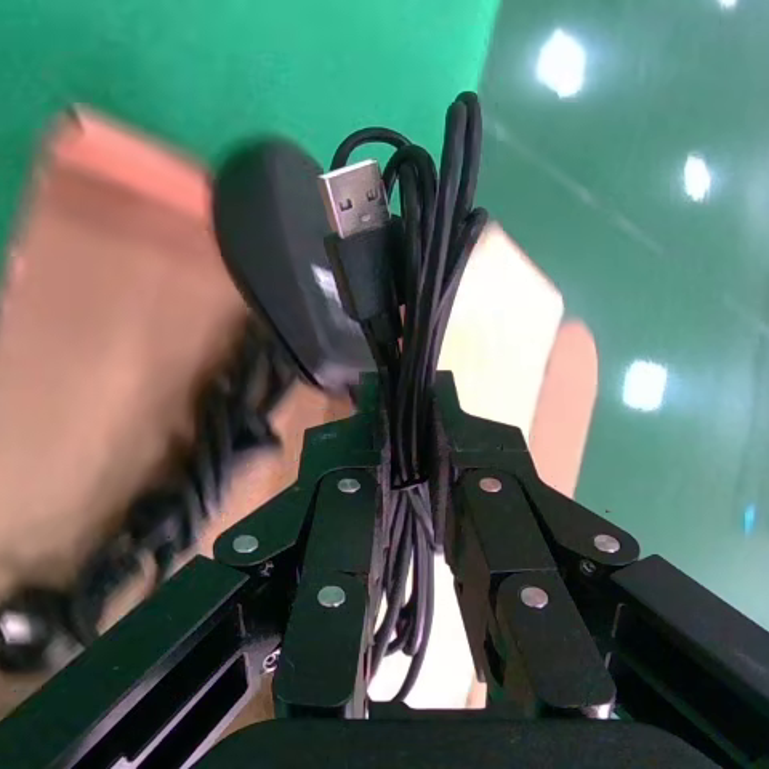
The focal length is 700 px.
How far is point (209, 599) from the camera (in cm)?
9.1
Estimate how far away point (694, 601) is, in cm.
9.0
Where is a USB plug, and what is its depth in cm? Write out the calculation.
Position in the image: (366, 223)
Opposite edges: (328, 206), (384, 192)
Span in pixels = sqrt((384 - 328)**2 + (206 - 192)**2) = 58 px
Real span ~ 1.1 cm
Depth = focal length * real span / span in pixels = 700 * 1.1 / 58 = 13.3 cm
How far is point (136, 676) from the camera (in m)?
0.079
